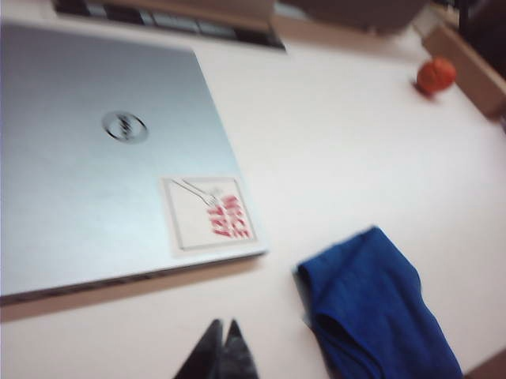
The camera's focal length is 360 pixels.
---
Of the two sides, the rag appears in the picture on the right.
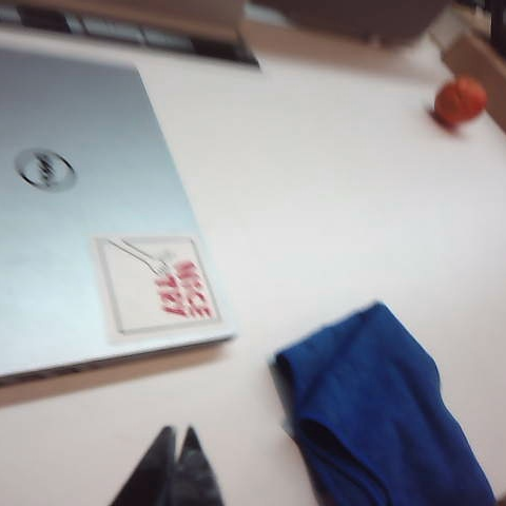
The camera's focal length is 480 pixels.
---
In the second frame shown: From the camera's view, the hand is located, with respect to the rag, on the left.
